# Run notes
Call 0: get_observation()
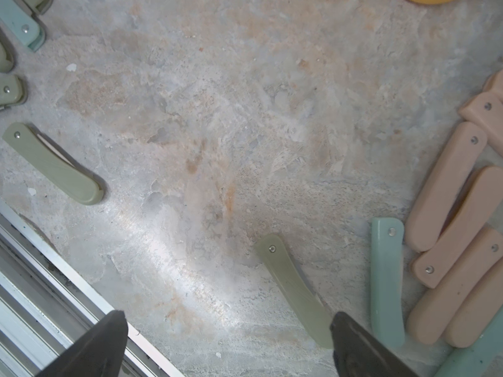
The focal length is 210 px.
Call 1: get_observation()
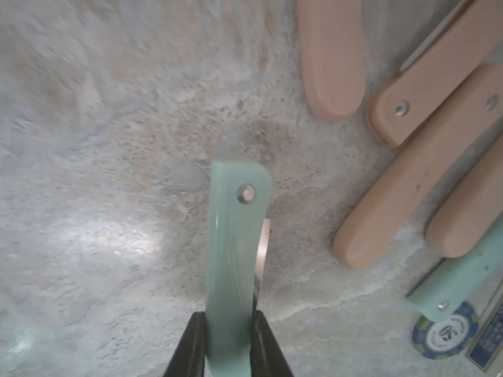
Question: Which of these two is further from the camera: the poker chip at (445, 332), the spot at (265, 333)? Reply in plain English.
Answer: Checking the poker chip at (445, 332) against the spot at (265, 333), the farther from the camera turns out to be the poker chip at (445, 332).

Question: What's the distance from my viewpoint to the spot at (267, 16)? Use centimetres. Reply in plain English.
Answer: As far as I can tell, the spot at (267, 16) is 9.0 cm from the camera.

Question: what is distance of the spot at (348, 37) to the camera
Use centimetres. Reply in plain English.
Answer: The spot at (348, 37) is at a depth of 8.8 cm.

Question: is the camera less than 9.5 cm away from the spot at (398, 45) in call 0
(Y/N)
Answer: N

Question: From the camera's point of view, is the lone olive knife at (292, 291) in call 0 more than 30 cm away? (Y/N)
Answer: N

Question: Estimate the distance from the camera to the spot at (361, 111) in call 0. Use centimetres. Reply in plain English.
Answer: The spot at (361, 111) in call 0 appears at a camera distance of 19.5 cm.

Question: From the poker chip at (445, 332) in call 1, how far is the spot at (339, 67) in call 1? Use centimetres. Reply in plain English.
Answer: Measured in 3D, the distance from the poker chip at (445, 332) in call 1 to the spot at (339, 67) in call 1 is 16.3 cm.

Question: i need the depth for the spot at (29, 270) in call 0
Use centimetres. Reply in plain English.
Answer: As far as I can tell, the spot at (29, 270) in call 0 is 17.2 cm from the camera.

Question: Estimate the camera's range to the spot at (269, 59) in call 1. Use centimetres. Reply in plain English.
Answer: The camera is separated from the spot at (269, 59) in call 1 by 9.3 cm.

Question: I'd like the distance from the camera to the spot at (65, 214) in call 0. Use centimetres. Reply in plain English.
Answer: The estimated depth of the spot at (65, 214) in call 0 from the camera is 17.6 cm.

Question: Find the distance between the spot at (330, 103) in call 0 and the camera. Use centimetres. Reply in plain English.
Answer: From the lens, the spot at (330, 103) in call 0 is about 19.5 cm away.

